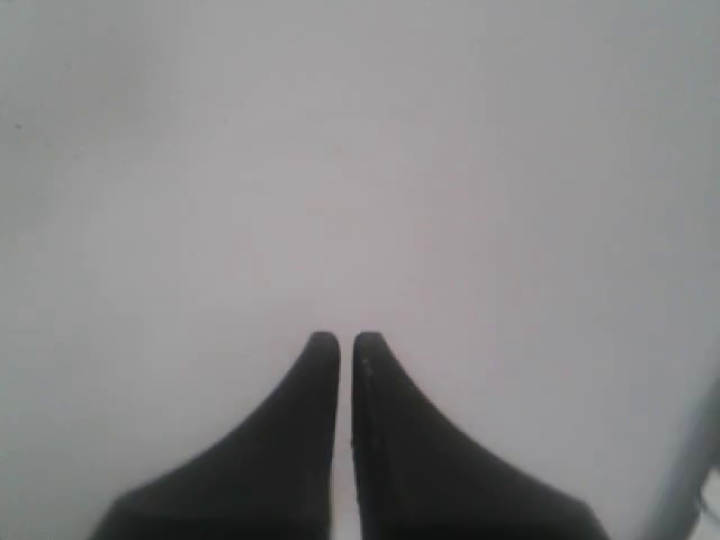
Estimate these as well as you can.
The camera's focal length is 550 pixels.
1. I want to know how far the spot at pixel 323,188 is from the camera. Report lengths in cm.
Close to 49.8 centimeters.
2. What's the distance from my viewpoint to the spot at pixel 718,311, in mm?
Depth: 549 millimeters.
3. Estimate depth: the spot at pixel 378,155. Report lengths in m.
0.494 meters or so.
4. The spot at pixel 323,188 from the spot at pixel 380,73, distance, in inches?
Roughly 4.4 inches.
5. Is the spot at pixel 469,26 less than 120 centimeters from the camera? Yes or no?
Yes
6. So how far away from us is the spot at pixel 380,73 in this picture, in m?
It's about 0.479 meters away.
